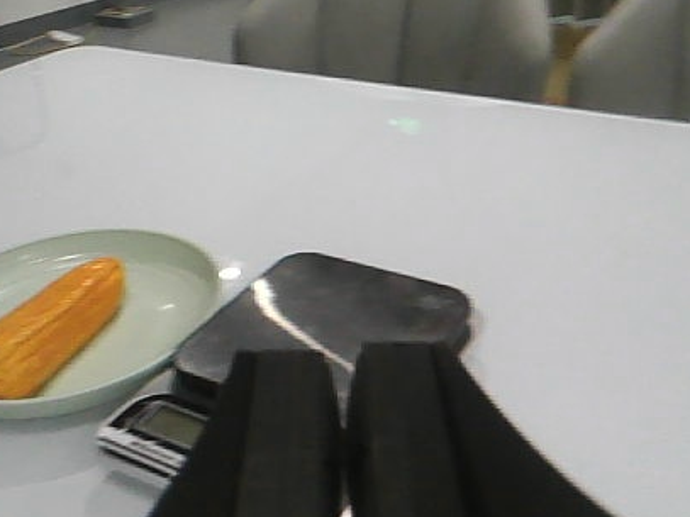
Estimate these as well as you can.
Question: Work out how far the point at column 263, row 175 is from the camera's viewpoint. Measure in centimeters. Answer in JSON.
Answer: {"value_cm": 76.9}

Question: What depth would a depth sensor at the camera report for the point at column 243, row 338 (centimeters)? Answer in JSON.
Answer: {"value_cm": 48.1}

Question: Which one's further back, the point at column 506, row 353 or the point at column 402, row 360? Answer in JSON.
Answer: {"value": "point at column 506, row 353"}

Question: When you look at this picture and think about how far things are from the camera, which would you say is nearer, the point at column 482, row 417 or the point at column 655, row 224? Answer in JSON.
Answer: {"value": "point at column 482, row 417"}

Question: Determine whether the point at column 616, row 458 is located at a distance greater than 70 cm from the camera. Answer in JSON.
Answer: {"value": false}

